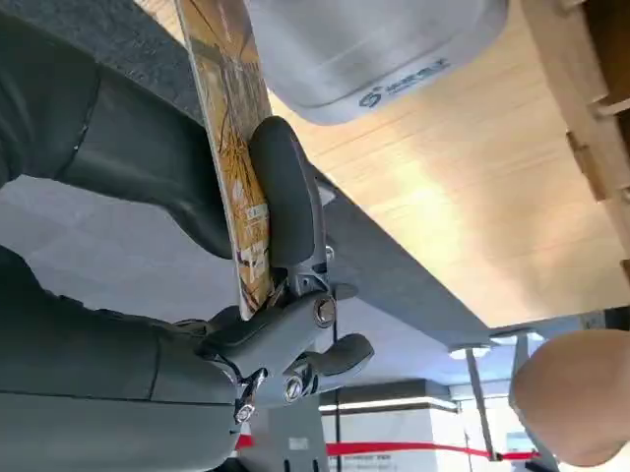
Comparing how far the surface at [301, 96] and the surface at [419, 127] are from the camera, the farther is the surface at [419, 127].
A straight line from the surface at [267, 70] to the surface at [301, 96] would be 0.019 m long.
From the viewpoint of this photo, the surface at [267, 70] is 0.162 m away.
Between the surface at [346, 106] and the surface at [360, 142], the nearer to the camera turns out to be the surface at [346, 106].
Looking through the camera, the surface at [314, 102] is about 0.179 m away.
